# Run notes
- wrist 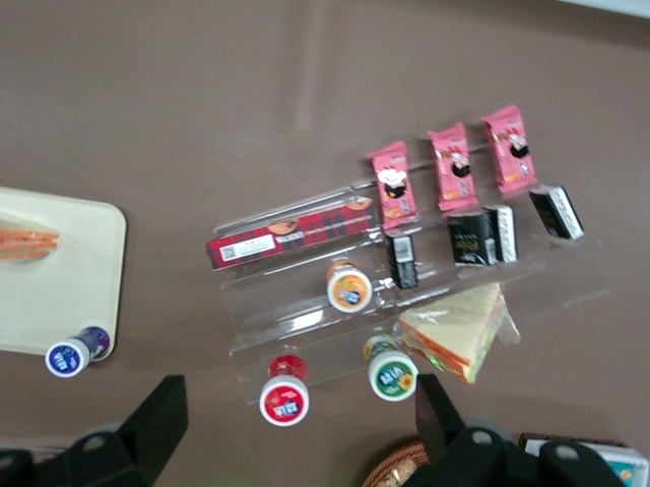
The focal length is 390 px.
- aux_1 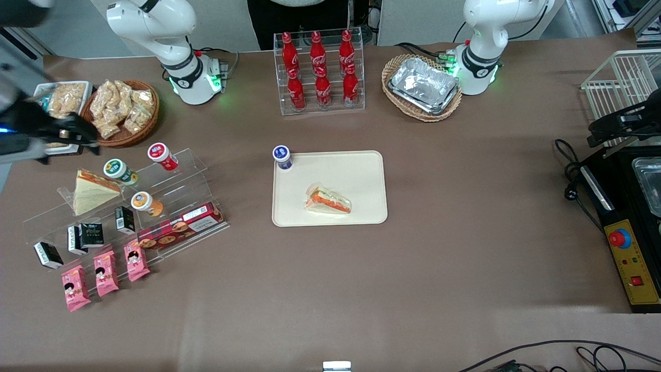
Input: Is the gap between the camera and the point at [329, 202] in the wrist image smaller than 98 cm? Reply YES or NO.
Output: YES
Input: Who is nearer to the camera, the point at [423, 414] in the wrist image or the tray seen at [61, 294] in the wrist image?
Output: the point at [423, 414] in the wrist image
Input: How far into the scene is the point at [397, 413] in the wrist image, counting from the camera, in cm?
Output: 69.2 cm
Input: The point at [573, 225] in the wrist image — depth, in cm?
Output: 52.1 cm
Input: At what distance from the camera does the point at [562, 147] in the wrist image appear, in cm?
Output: 65.2 cm
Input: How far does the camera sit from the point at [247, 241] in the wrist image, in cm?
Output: 53.5 cm
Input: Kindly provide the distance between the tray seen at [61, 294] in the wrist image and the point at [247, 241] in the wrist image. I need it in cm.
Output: 35.8 cm
